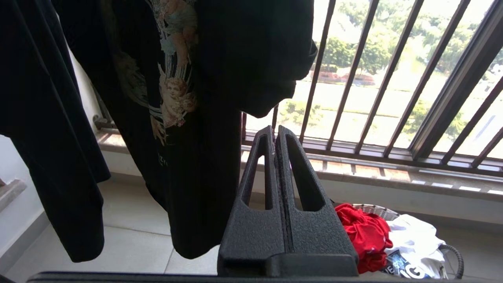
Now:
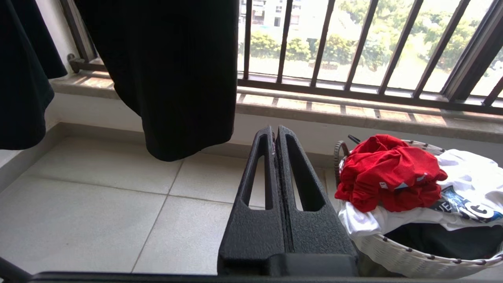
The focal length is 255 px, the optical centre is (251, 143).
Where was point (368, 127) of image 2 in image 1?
[345, 181]
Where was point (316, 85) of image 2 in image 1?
[302, 144]
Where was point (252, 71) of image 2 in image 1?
[249, 130]
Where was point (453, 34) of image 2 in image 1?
[413, 109]
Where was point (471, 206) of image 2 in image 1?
[410, 268]
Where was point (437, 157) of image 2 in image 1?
[391, 224]
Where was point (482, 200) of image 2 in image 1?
[418, 263]
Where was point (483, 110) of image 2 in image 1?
[441, 167]
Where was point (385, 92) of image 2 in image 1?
[360, 152]
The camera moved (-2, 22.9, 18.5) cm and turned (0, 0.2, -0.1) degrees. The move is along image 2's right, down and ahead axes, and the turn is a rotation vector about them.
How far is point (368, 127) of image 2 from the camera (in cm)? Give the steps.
Match in image 1: (345, 181)
Lens distortion: small
With the camera's turn undone = (345, 181) rotated by (0, -0.2, 0.1) degrees = (344, 181)
Parallax in y = 181 − 127 = 54 px
Pixels from centre = 181 − 143 = 38 px
Depth = (focal length × move down − pixels from centre × move ahead) / parallax = (255 × 22.9 − 38 × 18.5) / 54 = (5839.5 − 703) / 54 = 5136.5 / 54 = 95.1 cm
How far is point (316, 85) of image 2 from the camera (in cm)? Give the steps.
Match in image 1: (302, 144)
Lens distortion: small
With the camera's turn undone = (302, 144) rotated by (0, -0.2, 0.1) degrees = (301, 144)
Parallax in y = 144 − 85 = 59 px
Pixels from centre = 144 − 143 = 1 px
Depth = (focal length × move down − pixels from centre × move ahead) / parallax = (255 × 22.9 − 1 × 18.5) / 59 = (5839.5 − 18.5) / 59 = 5821 / 59 = 98.7 cm
